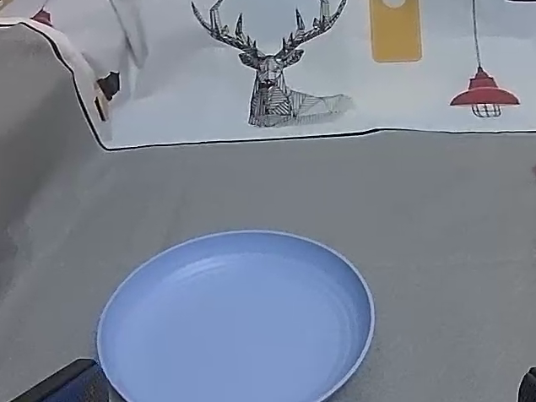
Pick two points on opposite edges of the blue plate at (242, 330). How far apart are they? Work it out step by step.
Actual span ≈ 19.6 cm
Opposite edges: (97, 332), (372, 332)
Span in pixels = 372 - 97 = 275 px
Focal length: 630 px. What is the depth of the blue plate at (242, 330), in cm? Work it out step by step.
Depth = focal length · actual span / span in pixels = 630 · 19.6 / 275 = 44.9 cm
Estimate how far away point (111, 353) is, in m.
0.424
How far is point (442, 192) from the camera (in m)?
0.576
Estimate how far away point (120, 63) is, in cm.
72.6
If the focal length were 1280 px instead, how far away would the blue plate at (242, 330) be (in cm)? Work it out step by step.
Depth = focal length · actual span / span in pixels = 1280 · 19.6 / 275 = 91.2 cm
